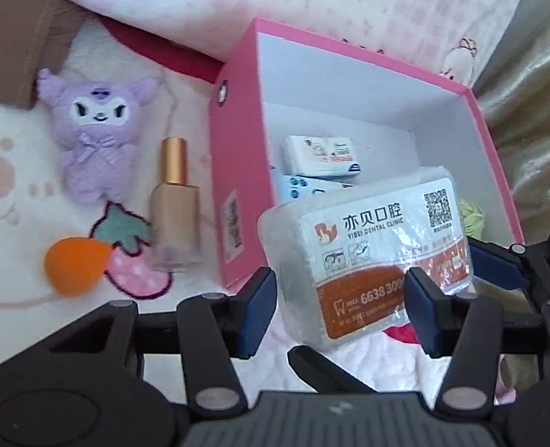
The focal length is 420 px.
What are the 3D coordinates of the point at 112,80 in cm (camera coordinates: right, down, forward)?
(-15.4, -12.6, 35.3)

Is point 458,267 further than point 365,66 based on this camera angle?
No

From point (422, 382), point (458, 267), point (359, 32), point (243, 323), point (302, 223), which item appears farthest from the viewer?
point (359, 32)

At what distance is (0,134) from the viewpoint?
0.289 m

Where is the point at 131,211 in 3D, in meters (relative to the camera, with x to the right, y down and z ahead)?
(-0.117, -0.007, 0.329)

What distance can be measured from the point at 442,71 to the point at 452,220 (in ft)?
1.355

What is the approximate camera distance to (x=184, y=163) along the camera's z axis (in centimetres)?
34.7

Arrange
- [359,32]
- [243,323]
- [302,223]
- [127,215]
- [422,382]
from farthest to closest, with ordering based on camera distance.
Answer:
[359,32] > [422,382] > [127,215] > [302,223] > [243,323]

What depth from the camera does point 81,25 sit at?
332mm

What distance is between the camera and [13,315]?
0.254 metres

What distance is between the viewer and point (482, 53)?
20.80 inches

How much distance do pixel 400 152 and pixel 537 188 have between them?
36.8 cm

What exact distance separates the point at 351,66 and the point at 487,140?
17.9 cm

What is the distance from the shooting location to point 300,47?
0.357 metres

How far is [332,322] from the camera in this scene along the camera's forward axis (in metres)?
0.136

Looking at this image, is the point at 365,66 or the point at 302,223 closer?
the point at 302,223

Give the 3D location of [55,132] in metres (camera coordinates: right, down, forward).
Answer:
(-0.176, -0.066, 0.296)

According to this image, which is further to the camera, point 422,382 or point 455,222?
point 422,382

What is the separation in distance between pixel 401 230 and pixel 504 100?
0.676m

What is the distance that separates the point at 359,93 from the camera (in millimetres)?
438

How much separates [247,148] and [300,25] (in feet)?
0.569

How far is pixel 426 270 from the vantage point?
0.153m

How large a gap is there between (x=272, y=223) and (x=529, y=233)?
0.739 metres
